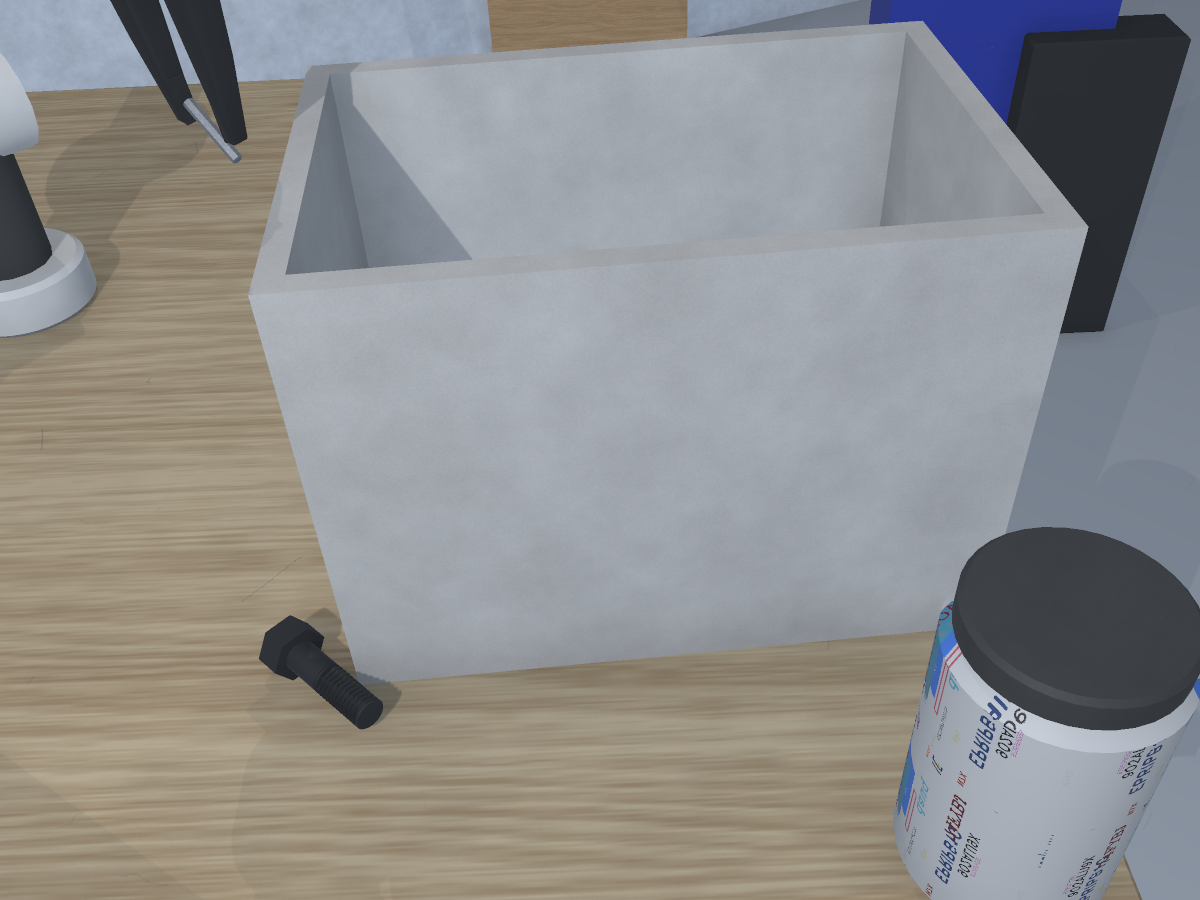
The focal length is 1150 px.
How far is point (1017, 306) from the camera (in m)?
0.434
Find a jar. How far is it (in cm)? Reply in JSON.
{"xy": [1045, 717], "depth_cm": 35.7}
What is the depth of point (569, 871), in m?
0.470
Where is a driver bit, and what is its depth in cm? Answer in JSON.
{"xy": [212, 130], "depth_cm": 48.7}
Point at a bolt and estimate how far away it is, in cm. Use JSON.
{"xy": [318, 670], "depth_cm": 52.8}
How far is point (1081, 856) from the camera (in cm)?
39.7
